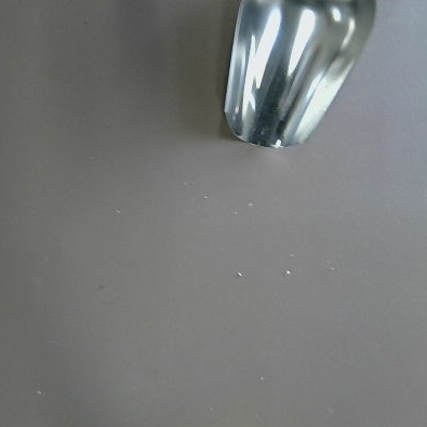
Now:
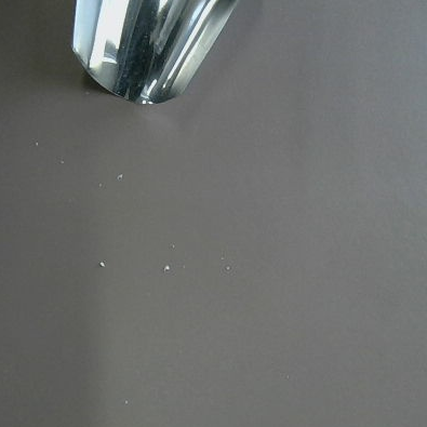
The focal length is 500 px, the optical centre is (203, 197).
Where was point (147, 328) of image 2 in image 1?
[275, 319]
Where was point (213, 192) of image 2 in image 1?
[319, 212]
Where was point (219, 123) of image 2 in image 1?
[322, 159]
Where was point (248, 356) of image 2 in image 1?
[348, 333]
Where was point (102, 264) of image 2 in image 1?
[239, 273]
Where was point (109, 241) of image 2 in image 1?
[244, 256]
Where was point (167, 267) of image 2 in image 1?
[287, 272]
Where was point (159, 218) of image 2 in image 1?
[280, 235]
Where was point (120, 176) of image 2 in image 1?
[250, 205]
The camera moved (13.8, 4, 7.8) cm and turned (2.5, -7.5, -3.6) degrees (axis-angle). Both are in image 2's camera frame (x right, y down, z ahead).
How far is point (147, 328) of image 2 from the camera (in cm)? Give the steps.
Same point in image 1: (275, 319)
Lens distortion: small
Corrected for the turn = (275, 319) rotated by (-2.5, 7.5, 3.6) degrees = (336, 353)
Shift in x = 336 - 147 = 189 px
Pixels from centre = 336 - 203 = 133 px
Depth = (focal length * move right - pixels from centre * move ahead) / shift = (500 * 13.8 - 133 * 7.8) / 189 = (6900 - 1037.4) / 189 = 5862.6 / 189 = 31.0 cm
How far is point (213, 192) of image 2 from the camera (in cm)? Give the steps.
Same point in image 1: (319, 212)
Lens distortion: small
Corrected for the turn = (319, 212) rotated by (-2.5, 7.5, 3.6) degrees = (389, 245)
Shift in x = 389 - 213 = 176 px
Pixels from centre = 389 - 203 = 186 px
Depth = (focal length * move right - pixels from centre * move ahead) / shift = (500 * 13.8 - 186 * 7.8) / 176 = (6900 - 1450.8) / 176 = 5449.2 / 176 = 31.0 cm
